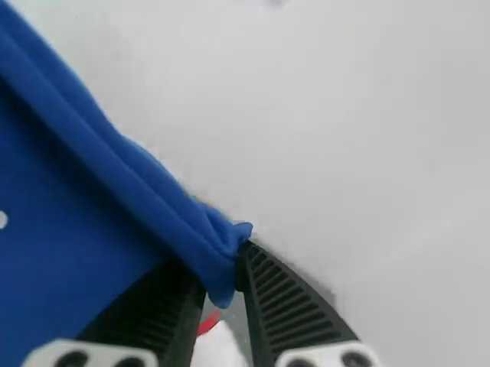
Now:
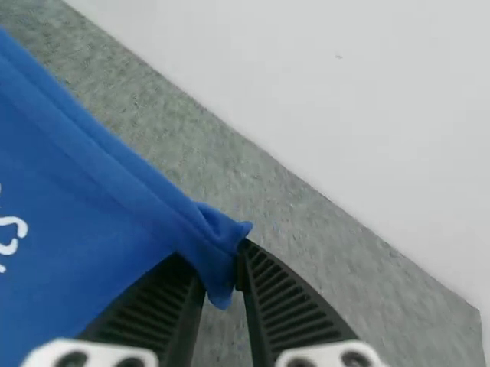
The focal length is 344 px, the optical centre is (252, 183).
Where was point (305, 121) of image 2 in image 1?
[208, 173]
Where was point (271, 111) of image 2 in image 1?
[187, 168]
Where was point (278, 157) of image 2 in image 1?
[193, 196]
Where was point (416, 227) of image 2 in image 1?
[283, 240]
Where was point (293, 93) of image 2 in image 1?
[200, 157]
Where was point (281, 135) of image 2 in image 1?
[194, 182]
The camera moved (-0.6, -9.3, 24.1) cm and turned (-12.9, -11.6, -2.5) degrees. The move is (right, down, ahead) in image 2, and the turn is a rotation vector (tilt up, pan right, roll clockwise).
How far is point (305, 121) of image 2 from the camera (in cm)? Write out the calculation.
Match in image 1: (208, 173)
Lens distortion: small
With the camera's turn undone = (208, 173) rotated by (12.9, 11.6, 2.5) degrees = (280, 93)
Disparity in y = 93 - 121 = -28 px
Pixels from centre = 93 - 183 = -90 px
Depth = (focal length × move down - pixels from centre × move ahead) / disparity = (344 × (-9.3) - (-90) × 24.1) / (-28) = (-3199.2 - (-2169)) / (-28) = -1030.2 / (-28) = 36.8 cm
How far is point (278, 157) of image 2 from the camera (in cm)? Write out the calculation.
Match in image 1: (193, 196)
Lens distortion: small
With the camera's turn undone = (193, 196) rotated by (12.9, 11.6, 2.5) degrees = (264, 117)
Disparity in y = 117 - 157 = -40 px
Pixels from centre = 117 - 183 = -66 px
Depth = (focal length × move down - pixels from centre × move ahead) / disparity = (344 × (-9.3) - (-66) × 24.1) / (-40) = (-3199.2 - (-1590.6)) / (-40) = -1608.6 / (-40) = 40.2 cm
